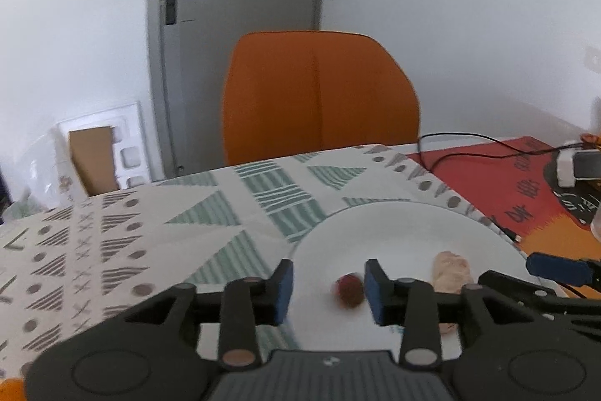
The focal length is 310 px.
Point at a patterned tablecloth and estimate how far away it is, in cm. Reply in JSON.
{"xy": [124, 231], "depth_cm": 27.1}
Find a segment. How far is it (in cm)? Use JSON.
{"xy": [451, 269], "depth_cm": 24.8}
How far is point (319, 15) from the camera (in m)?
1.477
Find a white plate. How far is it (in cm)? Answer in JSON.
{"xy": [387, 223], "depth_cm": 28.3}
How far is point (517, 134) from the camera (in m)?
0.745
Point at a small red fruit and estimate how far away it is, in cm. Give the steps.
Pixel: (349, 290)
Edges: (347, 274), (352, 309)
Size in the image = √((352 − 347)² + (309 − 274)²) = 35 px
Actual size ≈ 2.6 cm
Depth = focal length × actual size ÷ size in the image = 310 × 2.6 ÷ 35 = 23.0 cm
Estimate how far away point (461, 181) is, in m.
0.434
